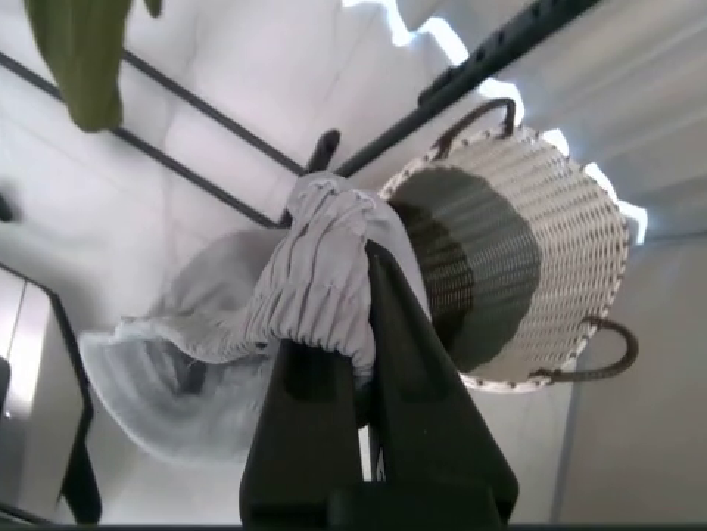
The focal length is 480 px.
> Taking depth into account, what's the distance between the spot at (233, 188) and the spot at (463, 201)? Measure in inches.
about 17.5 inches
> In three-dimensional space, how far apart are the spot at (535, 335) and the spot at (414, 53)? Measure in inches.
about 32.2 inches
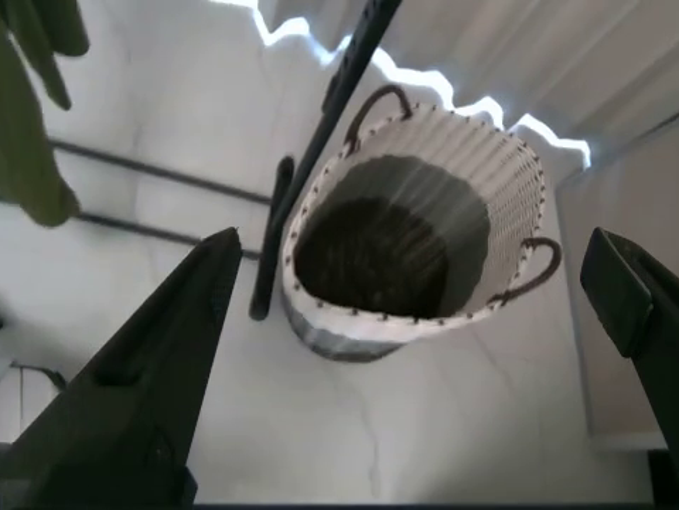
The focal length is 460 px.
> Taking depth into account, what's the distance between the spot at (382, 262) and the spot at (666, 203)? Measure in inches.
about 30.0 inches
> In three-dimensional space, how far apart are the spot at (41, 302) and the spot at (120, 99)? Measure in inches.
about 19.0 inches
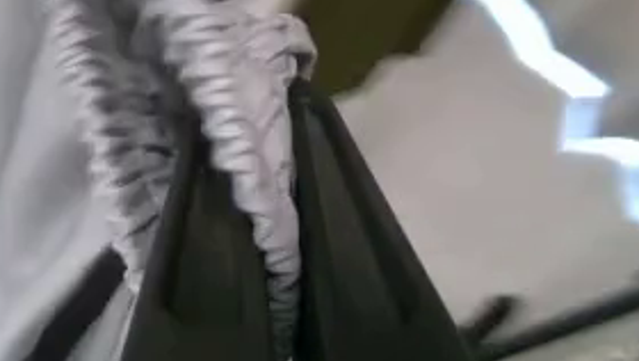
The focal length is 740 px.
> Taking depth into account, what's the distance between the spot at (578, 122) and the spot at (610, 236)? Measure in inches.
about 8.7 inches
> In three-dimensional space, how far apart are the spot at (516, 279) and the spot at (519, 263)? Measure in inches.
about 1.2 inches
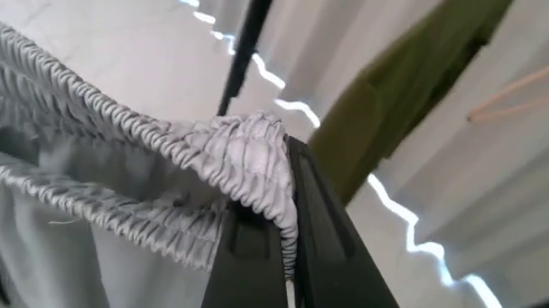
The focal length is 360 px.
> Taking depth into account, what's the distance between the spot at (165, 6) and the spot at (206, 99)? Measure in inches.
about 27.7 inches
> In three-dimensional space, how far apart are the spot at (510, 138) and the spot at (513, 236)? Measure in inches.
about 12.3 inches
